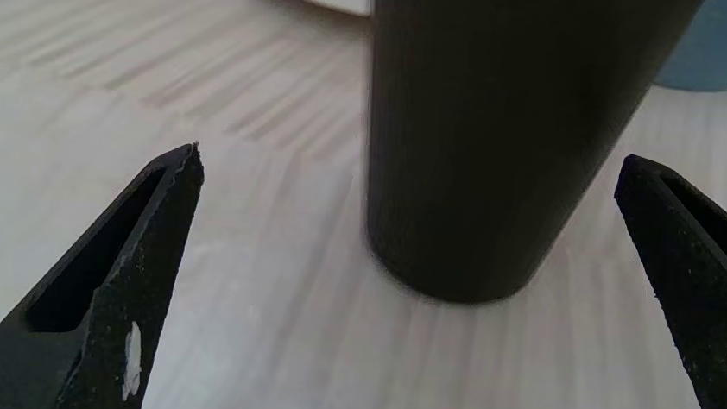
Question: Looking at this photo, what's the depth of pixel (x=21, y=241)? No need to be exact. Answer in a sentence.
Answer: I'd estimate 17 centimeters.

Question: Quick one: depth of the cup at (x=523, y=85)? No need to be exact. Tell me briefly.
Answer: Somewhere near 12 centimeters.

Question: From where the camera stands, is pixel (x=451, y=330) or pixel (x=271, y=73) closer? Answer in a sentence.
Answer: The closer one is pixel (x=451, y=330).

Question: Depth-wise, pixel (x=65, y=387) or pixel (x=20, y=79): which comes first? Tell me briefly.
Answer: Closer: pixel (x=65, y=387)

